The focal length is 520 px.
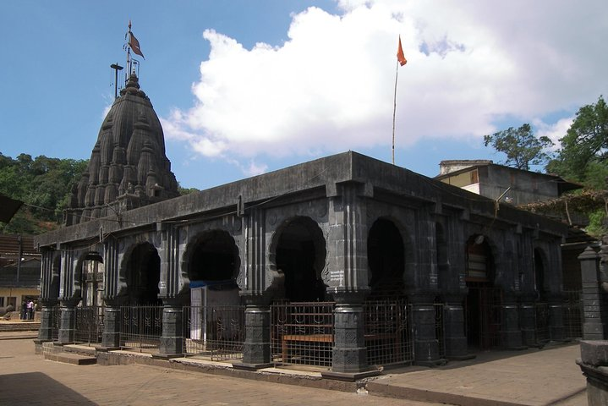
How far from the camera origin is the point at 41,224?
71562 mm

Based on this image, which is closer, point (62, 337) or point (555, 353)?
point (555, 353)

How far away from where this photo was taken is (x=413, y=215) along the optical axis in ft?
43.5

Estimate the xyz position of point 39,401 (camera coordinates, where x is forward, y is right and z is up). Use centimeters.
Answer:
(1034, -525, -393)

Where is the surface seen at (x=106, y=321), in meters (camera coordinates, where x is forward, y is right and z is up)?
(18.91, -7.17, -4.30)

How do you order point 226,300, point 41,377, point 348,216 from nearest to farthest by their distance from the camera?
1. point 348,216
2. point 41,377
3. point 226,300

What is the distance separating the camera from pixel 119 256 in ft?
63.2

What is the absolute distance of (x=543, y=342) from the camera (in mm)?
17750

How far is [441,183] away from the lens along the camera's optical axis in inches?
545

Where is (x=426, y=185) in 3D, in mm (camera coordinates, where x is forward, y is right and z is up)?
(13195, 3100, 438)

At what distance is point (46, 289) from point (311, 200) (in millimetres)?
16728

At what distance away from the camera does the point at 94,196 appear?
34.7m

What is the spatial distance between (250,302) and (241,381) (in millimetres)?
1897

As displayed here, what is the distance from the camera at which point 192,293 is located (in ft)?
58.0

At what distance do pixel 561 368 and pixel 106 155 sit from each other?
31650mm

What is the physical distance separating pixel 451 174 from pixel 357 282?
19180 millimetres

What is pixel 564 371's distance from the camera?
11406 millimetres

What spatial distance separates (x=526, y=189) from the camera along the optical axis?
29.2m

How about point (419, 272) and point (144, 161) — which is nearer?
point (419, 272)

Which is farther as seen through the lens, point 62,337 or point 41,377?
point 62,337

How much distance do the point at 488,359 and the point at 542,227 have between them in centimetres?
715

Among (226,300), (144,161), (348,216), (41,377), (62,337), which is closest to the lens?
(348,216)

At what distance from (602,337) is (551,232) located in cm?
526
